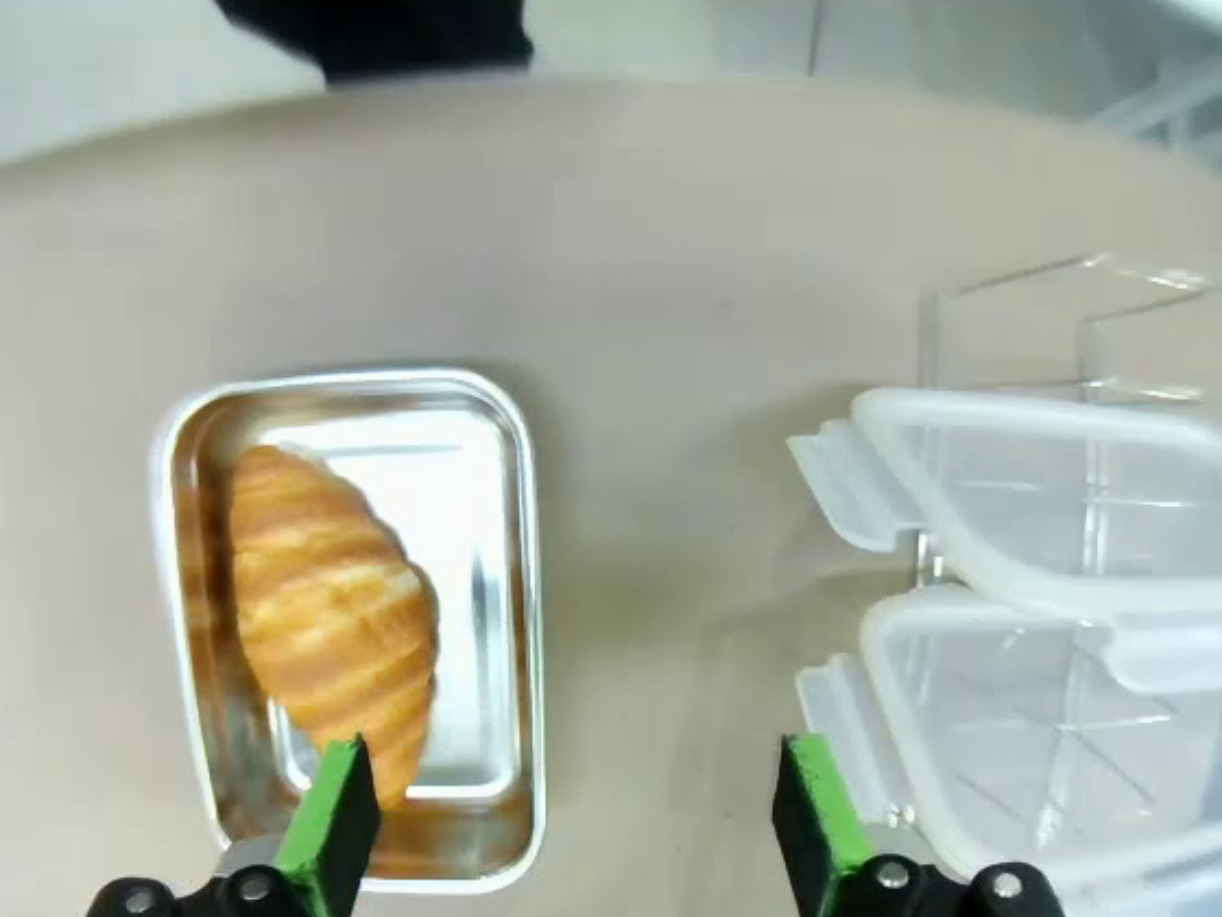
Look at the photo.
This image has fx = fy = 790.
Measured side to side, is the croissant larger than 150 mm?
No.
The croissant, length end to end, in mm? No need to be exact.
116 mm.
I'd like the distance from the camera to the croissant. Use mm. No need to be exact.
268 mm.
